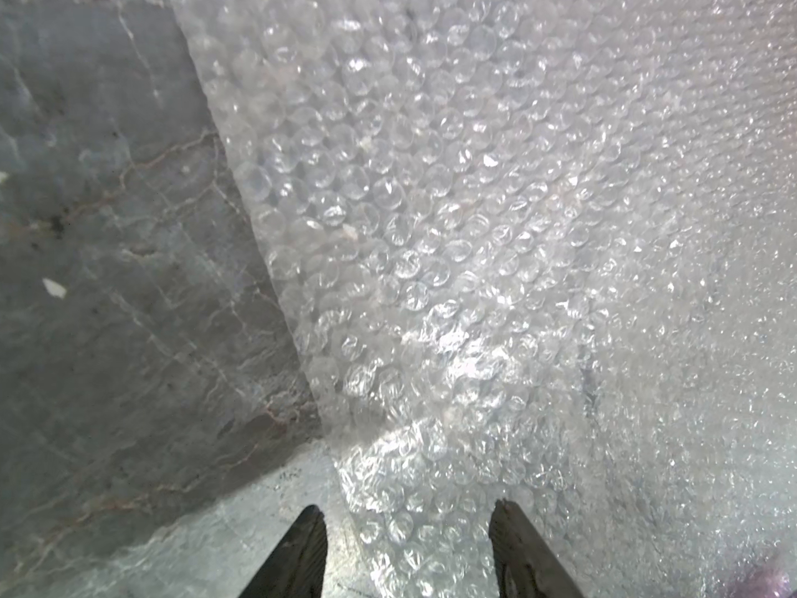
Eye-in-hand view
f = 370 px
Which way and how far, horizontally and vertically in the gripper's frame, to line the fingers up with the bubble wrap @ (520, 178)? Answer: Right: 3.9 cm / up: 7.0 cm.
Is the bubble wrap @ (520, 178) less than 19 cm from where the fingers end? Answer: Yes.
